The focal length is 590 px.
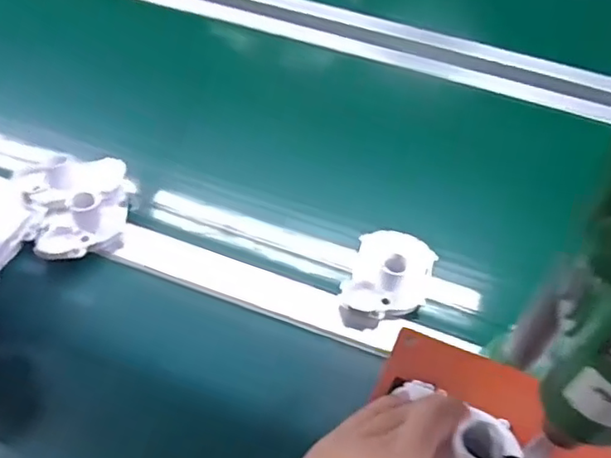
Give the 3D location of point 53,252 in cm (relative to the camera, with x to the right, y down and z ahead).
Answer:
(-21.3, 2.0, 49.4)

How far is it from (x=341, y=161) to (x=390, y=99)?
19.2cm

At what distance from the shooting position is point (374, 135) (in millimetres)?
1435

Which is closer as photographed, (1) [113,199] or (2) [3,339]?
(2) [3,339]

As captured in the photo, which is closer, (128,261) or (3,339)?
(3,339)

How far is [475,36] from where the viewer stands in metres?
1.71

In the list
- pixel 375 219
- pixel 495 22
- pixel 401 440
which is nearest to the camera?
pixel 401 440

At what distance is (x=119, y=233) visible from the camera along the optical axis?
538mm

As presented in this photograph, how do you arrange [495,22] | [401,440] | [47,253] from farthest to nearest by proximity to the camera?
[495,22] > [47,253] > [401,440]

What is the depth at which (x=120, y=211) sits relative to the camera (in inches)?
21.43

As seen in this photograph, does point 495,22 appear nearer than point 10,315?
No

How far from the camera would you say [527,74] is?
1.01m

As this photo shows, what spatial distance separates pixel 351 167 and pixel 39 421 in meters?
1.13

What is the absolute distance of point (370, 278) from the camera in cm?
50.9

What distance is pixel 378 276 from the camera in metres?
0.51

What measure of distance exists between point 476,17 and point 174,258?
4.725 feet

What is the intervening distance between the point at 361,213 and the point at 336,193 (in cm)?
9.2

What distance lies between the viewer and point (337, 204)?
150.5cm

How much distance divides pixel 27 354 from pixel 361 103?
114.7 centimetres

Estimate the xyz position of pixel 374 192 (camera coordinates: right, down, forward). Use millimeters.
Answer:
(169, -90, 1441)

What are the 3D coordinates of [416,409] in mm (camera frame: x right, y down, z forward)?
(58, 94, 305)

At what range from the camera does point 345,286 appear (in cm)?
51.4

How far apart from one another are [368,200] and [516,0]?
2.374 feet
